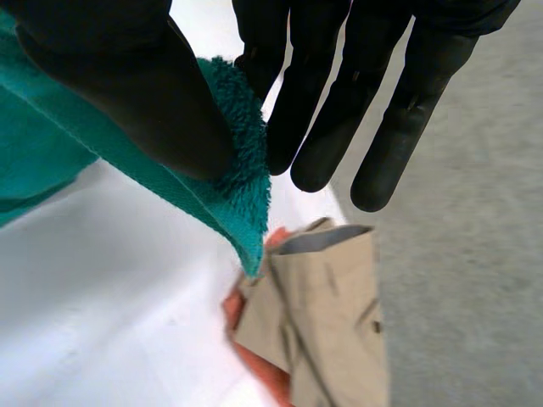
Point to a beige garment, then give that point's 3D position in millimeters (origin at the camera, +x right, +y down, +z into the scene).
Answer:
(332, 314), at (66, 119, 349)

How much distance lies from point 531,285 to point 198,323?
24.28 inches

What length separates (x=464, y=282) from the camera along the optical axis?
2.206 feet

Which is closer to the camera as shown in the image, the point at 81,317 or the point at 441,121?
the point at 81,317

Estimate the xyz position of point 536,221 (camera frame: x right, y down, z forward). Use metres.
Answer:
(0.472, 0.037, 0.582)

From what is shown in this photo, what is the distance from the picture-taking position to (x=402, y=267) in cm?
73.0

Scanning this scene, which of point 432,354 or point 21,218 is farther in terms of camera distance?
point 432,354

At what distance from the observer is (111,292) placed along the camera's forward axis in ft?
0.995

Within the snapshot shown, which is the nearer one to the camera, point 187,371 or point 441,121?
point 187,371

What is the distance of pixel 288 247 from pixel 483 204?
0.442 meters

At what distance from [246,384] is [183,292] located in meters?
0.135

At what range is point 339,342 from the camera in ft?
1.130

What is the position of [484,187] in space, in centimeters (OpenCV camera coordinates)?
(39.6, -2.4, 60.7)

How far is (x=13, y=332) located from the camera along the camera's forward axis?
0.240 m

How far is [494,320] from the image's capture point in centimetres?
66.4

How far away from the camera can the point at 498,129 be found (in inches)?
22.49

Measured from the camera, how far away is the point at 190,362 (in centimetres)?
34.1

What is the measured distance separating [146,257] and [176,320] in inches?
2.85
